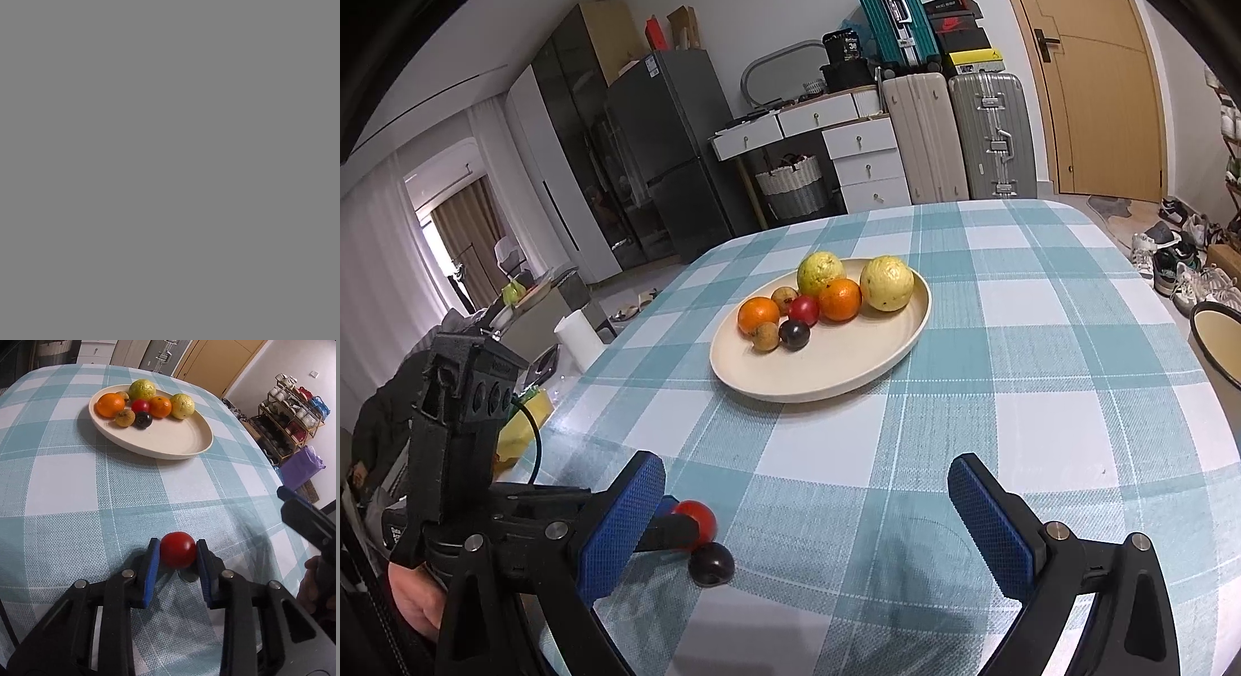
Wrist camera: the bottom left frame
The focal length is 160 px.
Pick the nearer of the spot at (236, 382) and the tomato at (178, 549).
the tomato at (178, 549)
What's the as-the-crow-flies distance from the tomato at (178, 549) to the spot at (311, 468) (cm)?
172.5 centimetres
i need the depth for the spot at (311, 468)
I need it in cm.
104.7 centimetres
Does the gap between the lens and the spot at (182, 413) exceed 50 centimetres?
no
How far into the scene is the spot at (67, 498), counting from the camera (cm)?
14.1 centimetres
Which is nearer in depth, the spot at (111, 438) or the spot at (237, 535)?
the spot at (111, 438)
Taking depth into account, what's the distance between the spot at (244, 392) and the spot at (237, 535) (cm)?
275.8 centimetres
